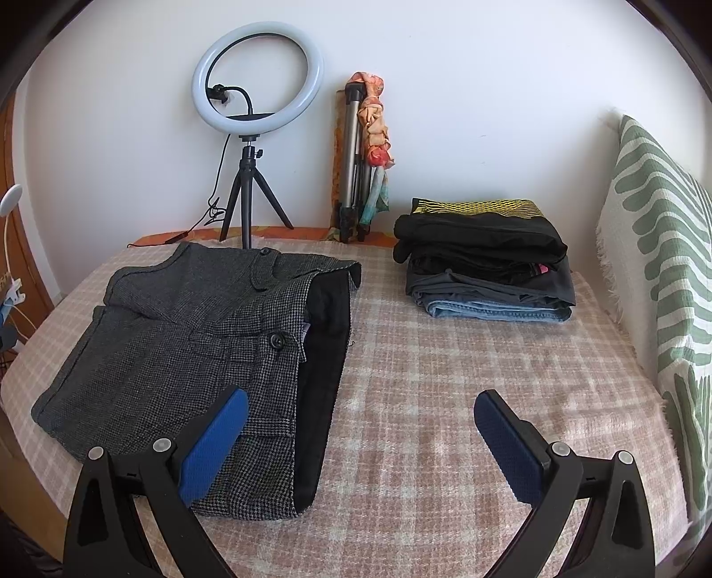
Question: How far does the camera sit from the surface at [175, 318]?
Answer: The camera sees the surface at [175, 318] at a depth of 30.1 cm.

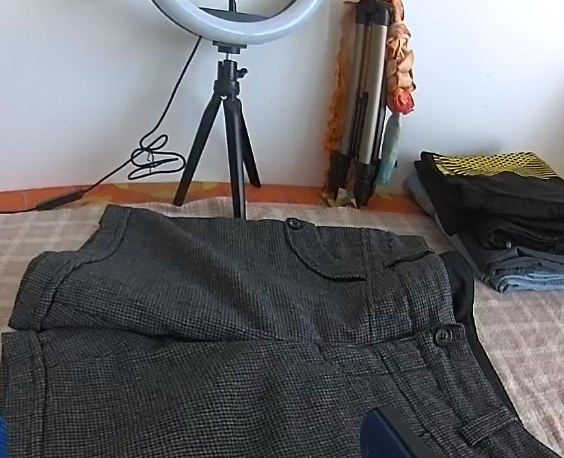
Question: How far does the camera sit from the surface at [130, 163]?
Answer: The camera sees the surface at [130, 163] at a depth of 54.9 cm.

